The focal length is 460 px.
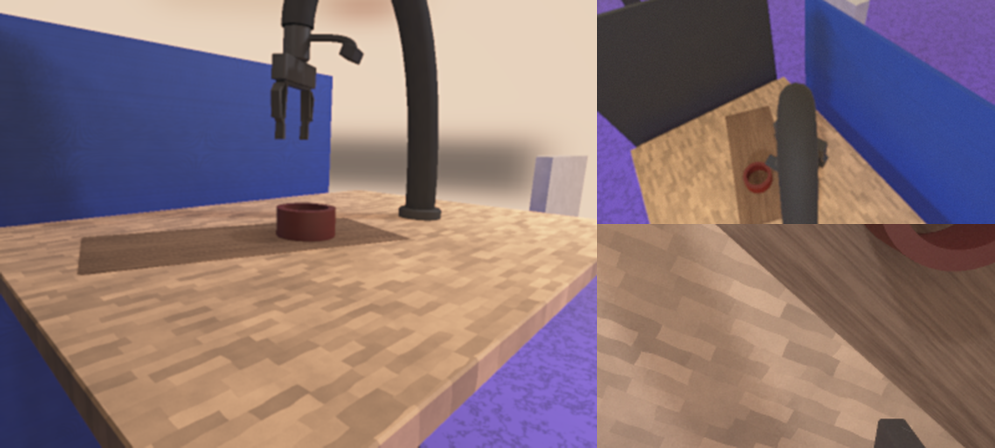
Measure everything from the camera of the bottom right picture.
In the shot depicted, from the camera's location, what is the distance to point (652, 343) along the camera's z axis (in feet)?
1.048

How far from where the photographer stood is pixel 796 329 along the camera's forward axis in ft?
1.100

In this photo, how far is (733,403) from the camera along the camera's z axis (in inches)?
13.83

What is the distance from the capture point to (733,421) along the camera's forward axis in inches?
14.10
